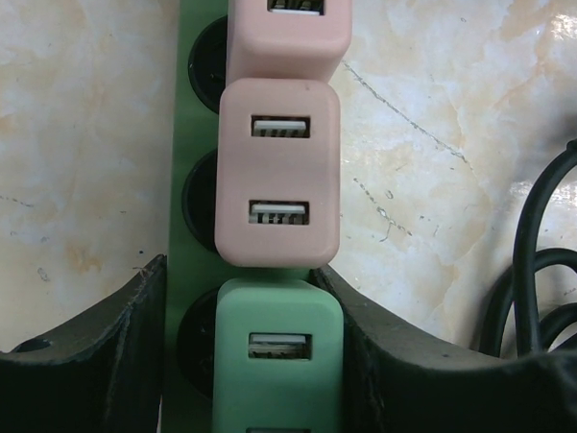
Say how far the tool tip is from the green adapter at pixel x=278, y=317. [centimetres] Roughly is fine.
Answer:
7 cm
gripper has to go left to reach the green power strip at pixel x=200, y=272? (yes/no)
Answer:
Yes
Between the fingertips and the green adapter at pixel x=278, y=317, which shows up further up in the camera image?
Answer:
The fingertips
